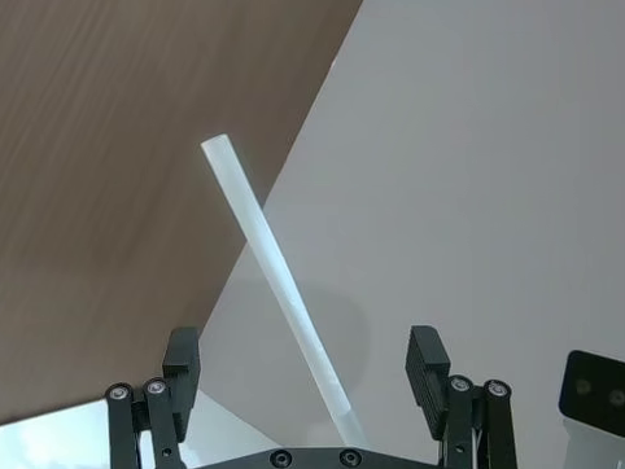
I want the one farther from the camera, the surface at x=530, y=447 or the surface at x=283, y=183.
The surface at x=283, y=183.

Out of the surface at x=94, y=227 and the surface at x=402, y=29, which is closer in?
The surface at x=94, y=227.

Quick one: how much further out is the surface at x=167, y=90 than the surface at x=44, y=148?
10.2 centimeters.

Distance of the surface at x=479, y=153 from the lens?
71.8 centimeters.

